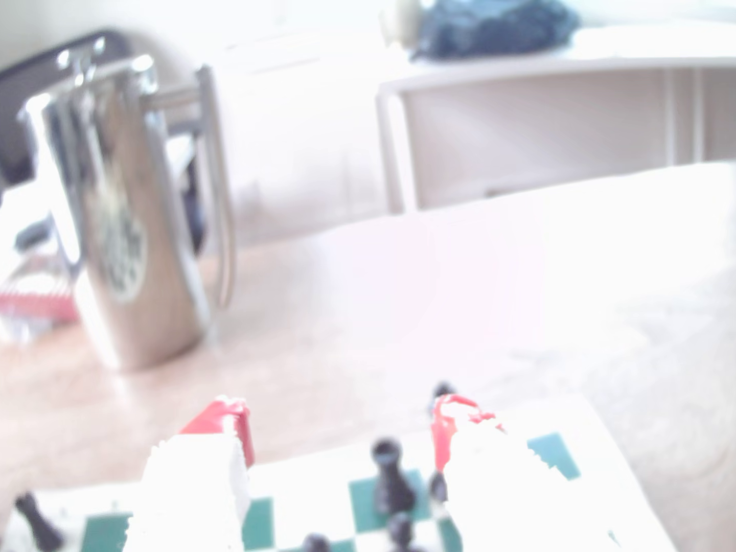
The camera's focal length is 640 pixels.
From the lens, the surface at <279, 437> is about 0.34 meters away.
The surface at <552, 417> sits 0.32 meters from the camera.
Looking through the camera, the surface at <634, 220> is about 0.53 meters away.
The Euclidean distance from the surface at <79, 421> to the surface at <17, 365> measures 0.13 meters.
Of the surface at <726, 312> and the surface at <17, 365>, the one nearer the lens is the surface at <726, 312>.
The picture puts the surface at <401, 394> at a depth of 0.36 meters.
The surface at <79, 421> appears at a camera distance of 0.37 meters.
